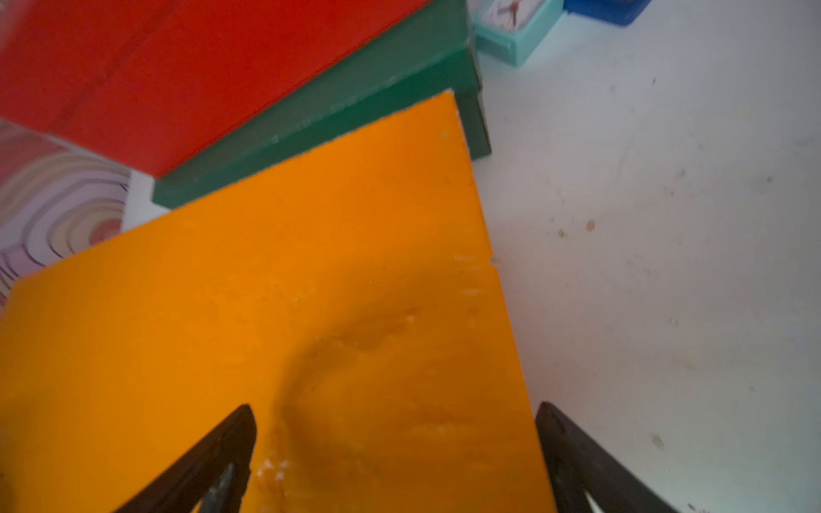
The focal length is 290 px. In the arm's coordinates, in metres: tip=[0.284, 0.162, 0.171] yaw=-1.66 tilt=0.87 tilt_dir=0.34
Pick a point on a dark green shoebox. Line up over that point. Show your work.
Dark green shoebox: at (420, 61)
Where the gripper would land: (405, 418)
Error right in the image: about -0.003 m
Error up in the image: about 0.184 m
Image right, in the arm's axes = (cos(yaw), sin(yaw)) = (cos(-1.66), sin(-1.66)) = (-0.089, -0.996)
Image up, in the arm's axes = (-sin(yaw), cos(yaw)) = (0.996, -0.089)
Move = error right * image right + error up * image up = -0.003 * (-0.089, -0.996) + 0.184 * (0.996, -0.089) = (0.184, -0.013) m
Target = tip + move = (0.284, 0.162) + (0.184, -0.013) = (0.468, 0.149) m
Distance to move = sqrt(0.184^2 + (-0.013)^2) = 0.184 m
Lined up before the move (within 0.02 m)? 0.184 >= 0.02, so no
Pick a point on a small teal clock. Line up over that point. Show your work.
Small teal clock: at (511, 24)
Where the gripper would land: (405, 418)
Error right in the image: about 0.053 m
Error up in the image: about 0.291 m
Image right, in the arm's axes = (cos(yaw), sin(yaw)) = (cos(-1.66), sin(-1.66)) = (-0.089, -0.996)
Image up, in the arm's axes = (-sin(yaw), cos(yaw)) = (0.996, -0.089)
Move = error right * image right + error up * image up = 0.053 * (-0.089, -0.996) + 0.291 * (0.996, -0.089) = (0.285, -0.079) m
Target = tip + move = (0.284, 0.162) + (0.285, -0.079) = (0.569, 0.083) m
Distance to move = sqrt(0.285^2 + (-0.079)^2) = 0.296 m
Lined up before the move (within 0.02 m)? 0.296 >= 0.02, so no
